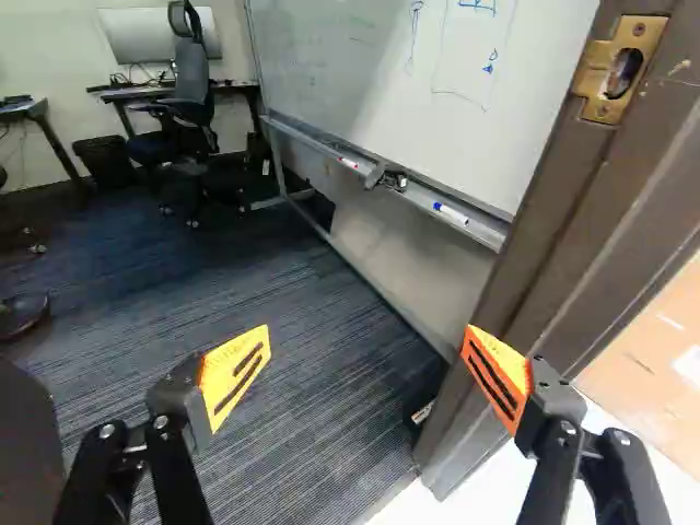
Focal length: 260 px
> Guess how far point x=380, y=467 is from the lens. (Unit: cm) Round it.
81
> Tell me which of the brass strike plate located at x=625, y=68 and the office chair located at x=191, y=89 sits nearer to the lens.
brass strike plate
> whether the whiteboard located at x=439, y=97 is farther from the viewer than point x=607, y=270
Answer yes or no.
Yes
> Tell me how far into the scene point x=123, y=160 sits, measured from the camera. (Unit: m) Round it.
2.31
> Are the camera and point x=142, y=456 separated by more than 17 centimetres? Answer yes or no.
No
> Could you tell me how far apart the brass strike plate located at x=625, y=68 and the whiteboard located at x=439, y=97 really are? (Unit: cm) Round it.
55
